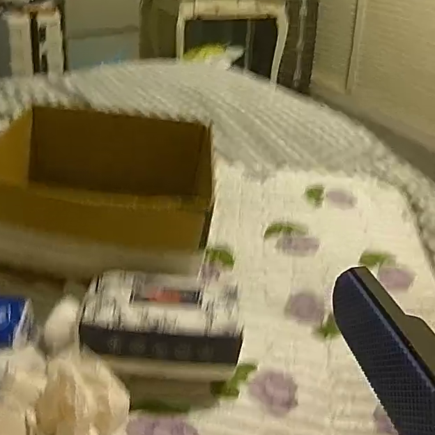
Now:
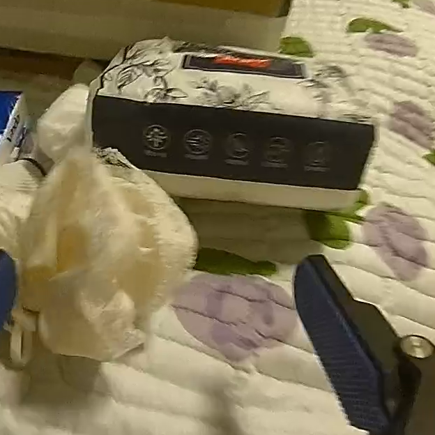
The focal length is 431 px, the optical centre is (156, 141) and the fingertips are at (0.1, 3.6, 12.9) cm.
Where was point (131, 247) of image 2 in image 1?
[94, 411]
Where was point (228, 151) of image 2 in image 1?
[154, 351]
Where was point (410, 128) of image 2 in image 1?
[303, 311]
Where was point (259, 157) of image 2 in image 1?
[172, 354]
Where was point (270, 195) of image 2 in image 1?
[180, 373]
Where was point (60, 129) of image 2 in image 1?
[57, 331]
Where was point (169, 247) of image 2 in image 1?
[115, 406]
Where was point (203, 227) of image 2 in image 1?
[146, 389]
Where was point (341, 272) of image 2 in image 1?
[228, 413]
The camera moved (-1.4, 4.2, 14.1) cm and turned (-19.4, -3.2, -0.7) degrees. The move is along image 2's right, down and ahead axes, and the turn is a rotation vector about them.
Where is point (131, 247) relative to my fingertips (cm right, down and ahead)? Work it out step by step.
In image 1: (94, 411)
Lens distortion: too large to triangulate
Depth ≈ 10.8 cm
Right of the camera = (x - centre x) * depth / focal length = (131 - 156) * 10.8 / 431 = -0.6 cm
Down from the camera = (y - centre y) * depth / focal length = (247 - 141) * 10.8 / 431 = 2.7 cm
From the fingertips = (right, down, depth) - fingertips = (-0.6, 2.7, 10.8) - (0.1, 3.6, 12.9) = (-0.7, -0.9, -2.1) cm
Is that point where the fingertips would close? maybe
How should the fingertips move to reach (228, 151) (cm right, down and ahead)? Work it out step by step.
In image 1: (154, 351)
Lens distortion: significant, but it mostly cancels in the depth
Corrected for the turn = (154, 351) rotated by (19.4, 3.2, 0.7) degrees = (176, 191)
Disparity in x = 176 - 228 = -52 px
Pixels from centre = 176 - 156 = 20 px
Depth = (focal length * move right - pixels from centre * move ahead) / disparity = (431 * (-1.4) - 20 * 14.1) / (-52) = (-603.4 - 282) / (-52) = -885.4 / (-52) = 17.0 cm
Right of the camera = (x - centre x) * depth / focal length = (228 - 156) * 17.0 / 431 = 2.8 cm
Down from the camera = (y - centre y) * depth / focal length = (151 - 141) * 17.0 / 431 = 0.4 cm
From the fingertips = (right, down, depth) - fingertips = (2.8, 0.4, 17.0) - (0.1, 3.6, 12.9) = (2.7, -3.2, 4.1) cm
Is that point where the fingertips would close? no
